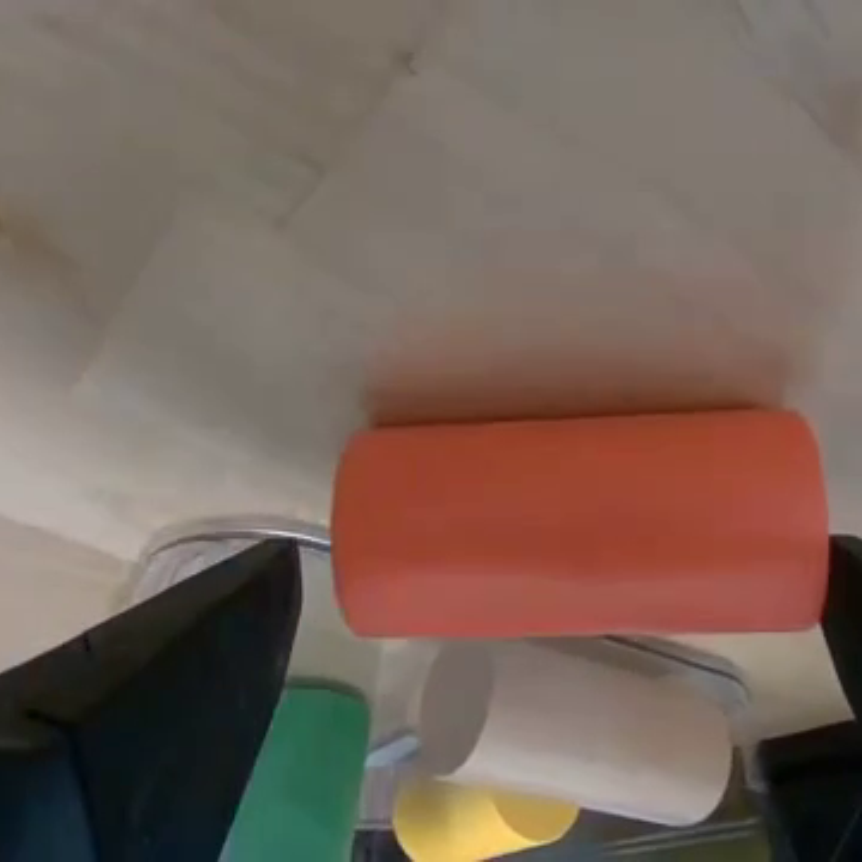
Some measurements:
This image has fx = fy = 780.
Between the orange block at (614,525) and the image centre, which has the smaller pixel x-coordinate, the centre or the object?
the centre
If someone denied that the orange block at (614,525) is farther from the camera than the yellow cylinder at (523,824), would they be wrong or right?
right
